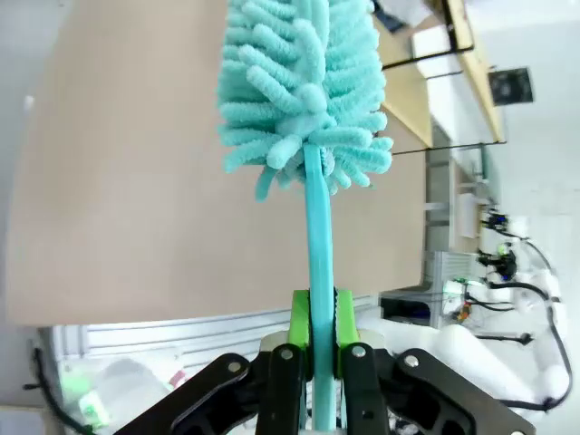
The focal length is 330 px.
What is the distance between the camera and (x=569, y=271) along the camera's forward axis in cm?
259.2

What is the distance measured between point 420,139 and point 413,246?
1.569 feet

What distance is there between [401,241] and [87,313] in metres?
0.896

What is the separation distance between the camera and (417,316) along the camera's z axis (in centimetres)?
249.2

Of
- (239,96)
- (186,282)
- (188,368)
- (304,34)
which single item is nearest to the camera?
(304,34)

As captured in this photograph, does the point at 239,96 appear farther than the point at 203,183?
No

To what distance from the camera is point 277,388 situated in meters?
0.085

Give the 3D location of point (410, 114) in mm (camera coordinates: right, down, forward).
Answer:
(261, -234, 659)

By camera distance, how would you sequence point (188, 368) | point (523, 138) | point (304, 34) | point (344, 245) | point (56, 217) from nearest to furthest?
point (304, 34), point (56, 217), point (188, 368), point (344, 245), point (523, 138)

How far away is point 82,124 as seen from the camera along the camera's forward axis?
1.083 ft

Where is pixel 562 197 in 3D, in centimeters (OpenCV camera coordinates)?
(296.6, -27.2, 271.5)

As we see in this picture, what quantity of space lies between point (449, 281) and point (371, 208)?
5.069ft

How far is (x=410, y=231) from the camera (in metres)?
1.049

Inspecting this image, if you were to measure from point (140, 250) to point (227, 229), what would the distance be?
0.475 feet

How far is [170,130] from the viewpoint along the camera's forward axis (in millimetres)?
426

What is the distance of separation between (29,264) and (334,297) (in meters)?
0.344

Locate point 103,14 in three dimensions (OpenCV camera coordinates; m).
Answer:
(-0.257, -0.285, 0.333)

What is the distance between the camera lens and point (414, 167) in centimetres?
109.6

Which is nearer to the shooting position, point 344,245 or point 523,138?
point 344,245

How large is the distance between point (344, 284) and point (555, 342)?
705mm

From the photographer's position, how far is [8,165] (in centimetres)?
26.3

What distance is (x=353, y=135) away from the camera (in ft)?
0.371

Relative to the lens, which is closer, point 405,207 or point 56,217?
point 56,217
